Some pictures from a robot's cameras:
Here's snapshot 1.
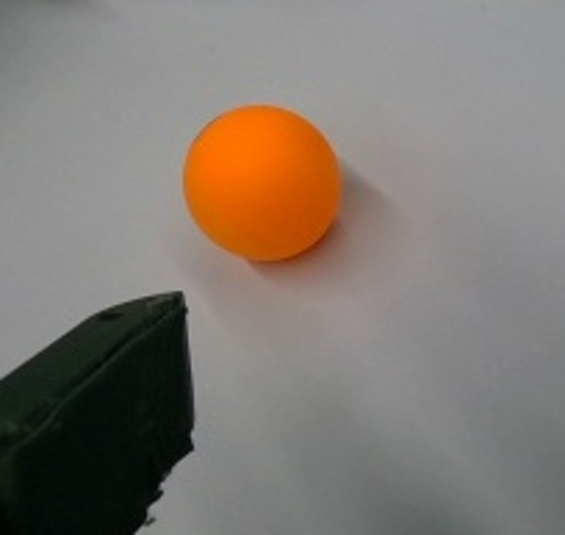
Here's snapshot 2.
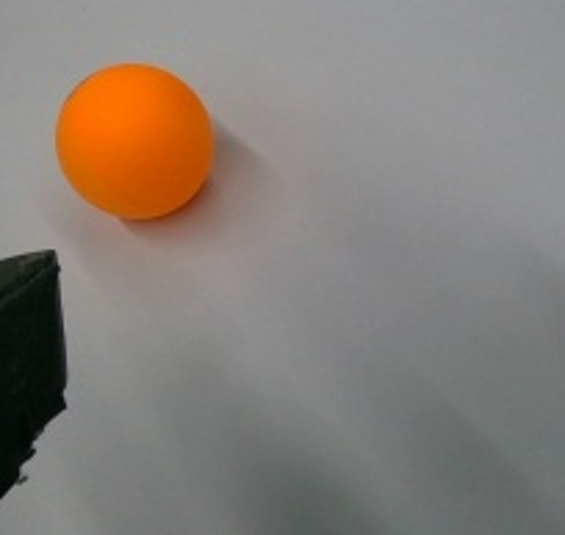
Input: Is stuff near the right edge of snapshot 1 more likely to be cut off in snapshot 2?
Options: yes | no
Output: no
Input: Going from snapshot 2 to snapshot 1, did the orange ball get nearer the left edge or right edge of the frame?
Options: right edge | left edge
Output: right edge
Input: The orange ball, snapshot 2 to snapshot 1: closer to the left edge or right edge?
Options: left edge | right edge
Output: right edge
